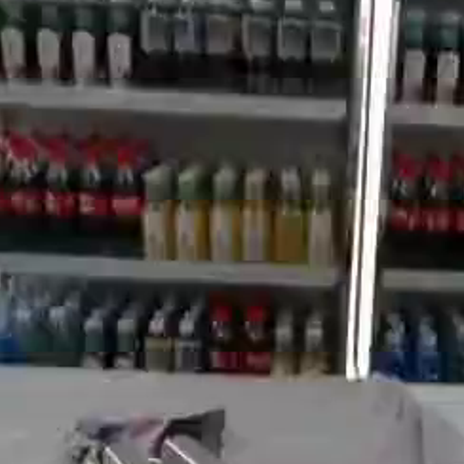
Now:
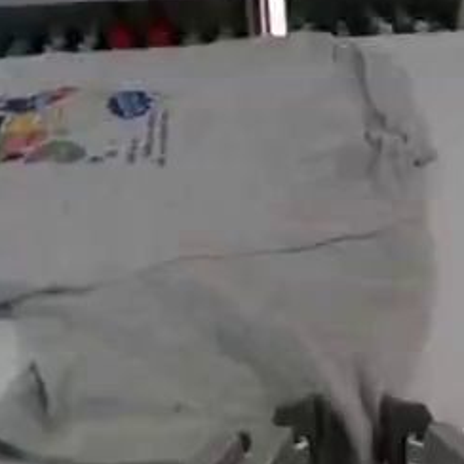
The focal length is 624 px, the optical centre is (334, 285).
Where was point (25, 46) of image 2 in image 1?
[140, 310]
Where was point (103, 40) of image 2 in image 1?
[207, 311]
